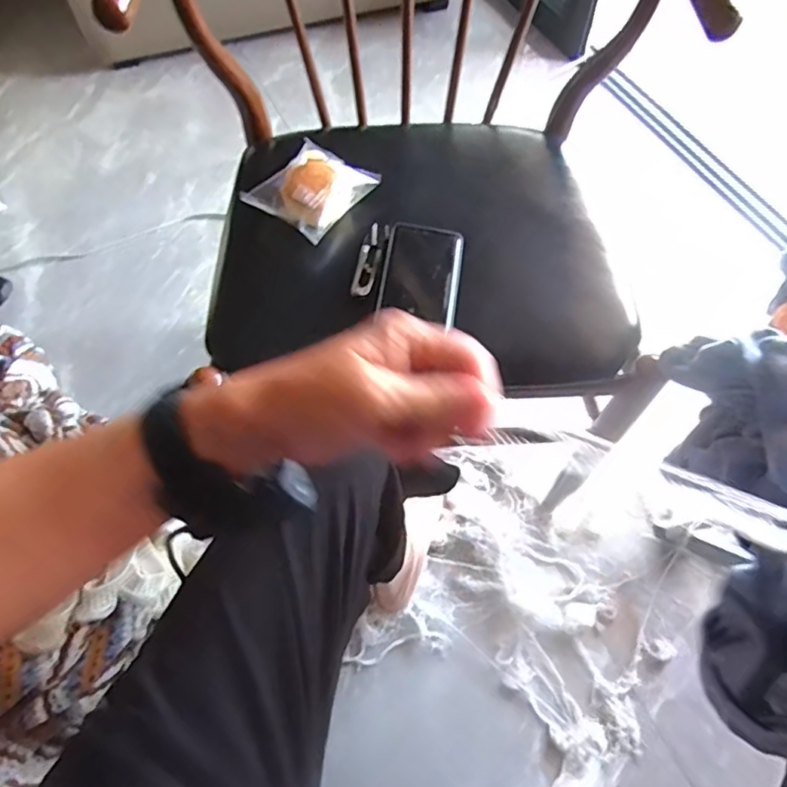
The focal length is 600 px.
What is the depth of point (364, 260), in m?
0.624
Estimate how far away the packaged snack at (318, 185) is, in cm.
64.2
